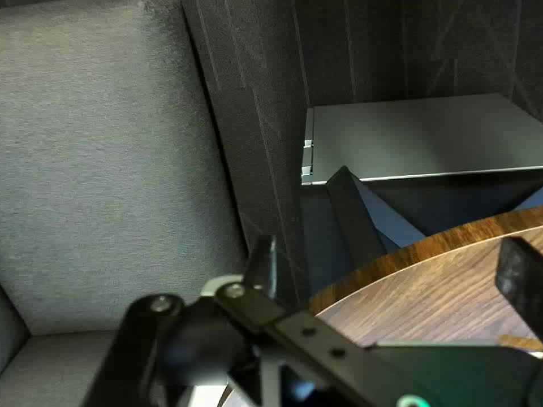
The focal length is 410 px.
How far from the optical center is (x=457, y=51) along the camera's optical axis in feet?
3.544

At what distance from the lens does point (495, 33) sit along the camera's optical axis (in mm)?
1048

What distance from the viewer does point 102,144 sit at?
3.252 feet

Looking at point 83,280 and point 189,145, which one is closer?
point 189,145

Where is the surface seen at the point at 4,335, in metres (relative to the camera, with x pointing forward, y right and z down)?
(1.231, -0.741, 0.370)

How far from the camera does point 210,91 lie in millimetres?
1260

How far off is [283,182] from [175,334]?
1.252 m

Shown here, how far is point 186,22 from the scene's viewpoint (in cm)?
112.8

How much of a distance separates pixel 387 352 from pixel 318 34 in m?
1.165

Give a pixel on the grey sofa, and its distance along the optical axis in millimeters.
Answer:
(79, 159), 1013 millimeters

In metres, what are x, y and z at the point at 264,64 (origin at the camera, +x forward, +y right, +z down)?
(1.202, -0.017, -0.400)

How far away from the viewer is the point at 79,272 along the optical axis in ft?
3.865

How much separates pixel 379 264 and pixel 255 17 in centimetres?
101.7

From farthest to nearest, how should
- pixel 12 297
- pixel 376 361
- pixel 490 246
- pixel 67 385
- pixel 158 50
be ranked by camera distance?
pixel 12 297
pixel 67 385
pixel 158 50
pixel 490 246
pixel 376 361

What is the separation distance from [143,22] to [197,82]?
0.203 meters

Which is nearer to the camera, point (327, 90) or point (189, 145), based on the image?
point (189, 145)

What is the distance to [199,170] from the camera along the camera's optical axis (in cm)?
104.9

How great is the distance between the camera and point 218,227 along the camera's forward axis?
1118 millimetres
